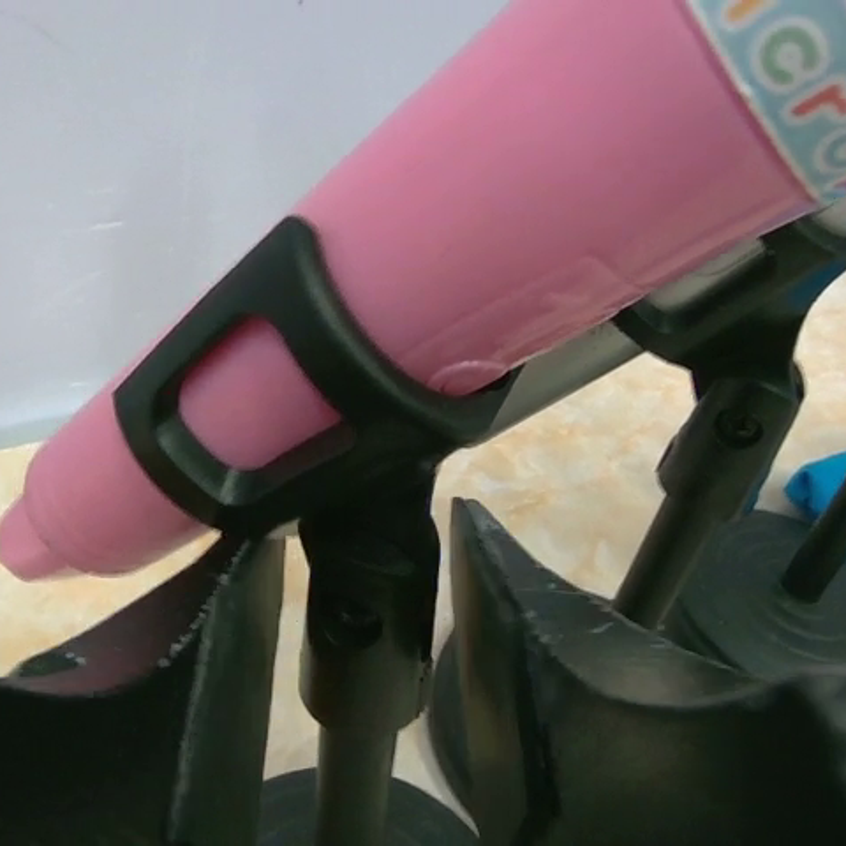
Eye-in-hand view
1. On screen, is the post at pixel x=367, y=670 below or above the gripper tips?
Below.
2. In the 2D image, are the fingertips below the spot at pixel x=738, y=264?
Yes.
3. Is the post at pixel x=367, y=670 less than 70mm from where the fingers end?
Yes.
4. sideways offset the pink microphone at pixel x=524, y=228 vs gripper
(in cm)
right by 1.6
